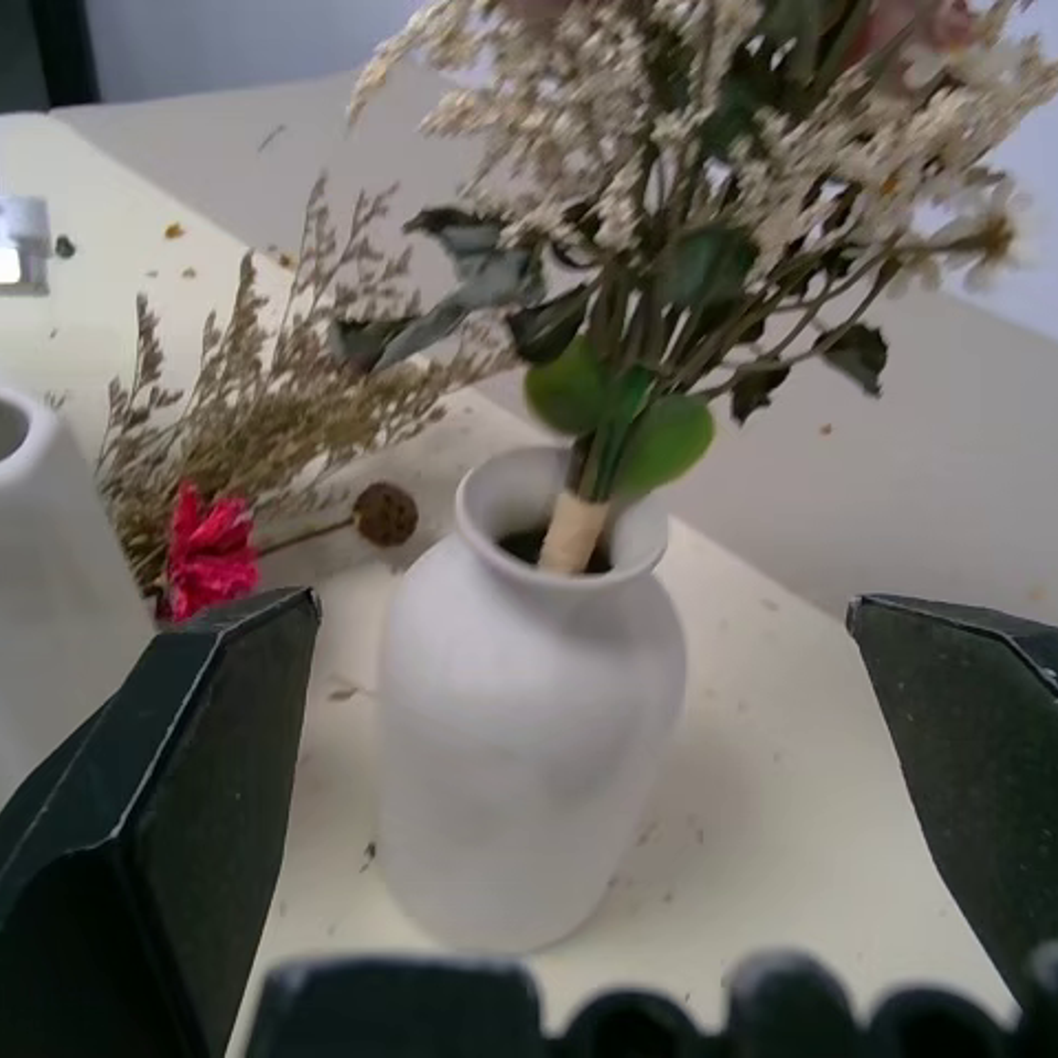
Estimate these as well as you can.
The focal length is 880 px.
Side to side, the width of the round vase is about 7.7 cm.
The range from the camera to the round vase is 20.1 cm.
